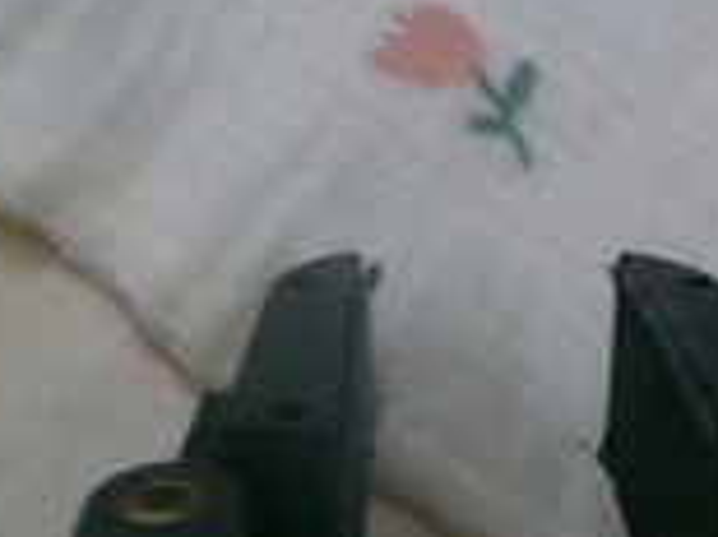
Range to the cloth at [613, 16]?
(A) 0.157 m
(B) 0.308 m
(A)

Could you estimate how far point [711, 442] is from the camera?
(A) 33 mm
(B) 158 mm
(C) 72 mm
(C)

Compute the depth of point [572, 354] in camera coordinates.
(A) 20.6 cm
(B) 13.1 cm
(B)

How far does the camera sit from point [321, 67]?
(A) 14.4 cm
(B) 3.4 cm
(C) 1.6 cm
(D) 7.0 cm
(A)

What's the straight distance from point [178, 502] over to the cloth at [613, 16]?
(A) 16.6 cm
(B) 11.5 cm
(B)

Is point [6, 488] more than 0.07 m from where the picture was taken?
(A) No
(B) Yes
(B)

